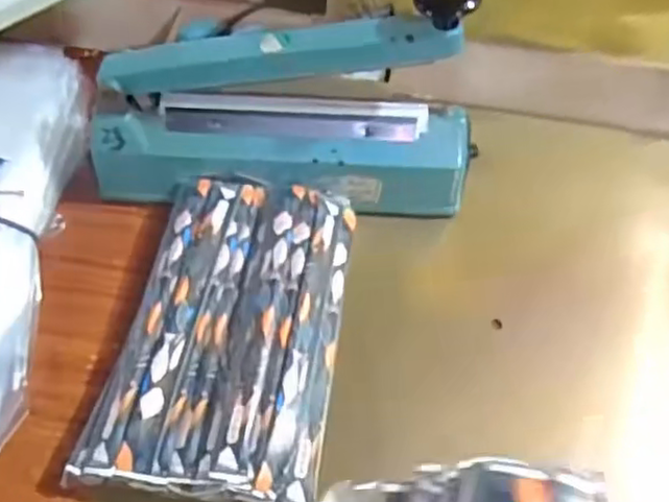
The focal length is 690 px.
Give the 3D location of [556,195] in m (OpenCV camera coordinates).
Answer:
(0.206, -0.051, 0.643)

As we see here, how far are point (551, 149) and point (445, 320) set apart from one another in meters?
0.189

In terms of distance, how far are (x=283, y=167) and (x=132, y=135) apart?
12.1 cm

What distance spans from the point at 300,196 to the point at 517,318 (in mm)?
248

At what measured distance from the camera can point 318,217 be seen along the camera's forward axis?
20.99 inches

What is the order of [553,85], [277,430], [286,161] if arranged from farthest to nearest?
[553,85], [286,161], [277,430]

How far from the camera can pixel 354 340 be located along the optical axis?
668 millimetres

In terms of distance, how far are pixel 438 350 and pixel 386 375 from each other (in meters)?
0.056

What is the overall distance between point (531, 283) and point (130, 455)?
392 mm

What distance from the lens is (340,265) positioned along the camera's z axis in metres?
0.523

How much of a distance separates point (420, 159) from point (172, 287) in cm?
21.9

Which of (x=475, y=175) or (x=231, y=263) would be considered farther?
(x=475, y=175)

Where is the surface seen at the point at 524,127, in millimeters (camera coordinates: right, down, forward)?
(180, -117, 657)

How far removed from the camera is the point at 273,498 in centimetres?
42.5

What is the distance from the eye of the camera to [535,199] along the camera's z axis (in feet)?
2.140

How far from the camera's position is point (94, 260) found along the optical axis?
55.8cm

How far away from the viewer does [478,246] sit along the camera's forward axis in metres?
0.675

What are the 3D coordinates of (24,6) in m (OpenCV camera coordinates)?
(-0.255, -0.201, 0.565)

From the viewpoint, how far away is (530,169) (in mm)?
655

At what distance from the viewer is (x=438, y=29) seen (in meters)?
0.479

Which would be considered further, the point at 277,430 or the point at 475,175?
the point at 475,175

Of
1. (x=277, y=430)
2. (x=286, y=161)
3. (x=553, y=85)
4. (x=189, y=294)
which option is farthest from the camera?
(x=553, y=85)

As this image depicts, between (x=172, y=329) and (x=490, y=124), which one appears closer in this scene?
(x=172, y=329)
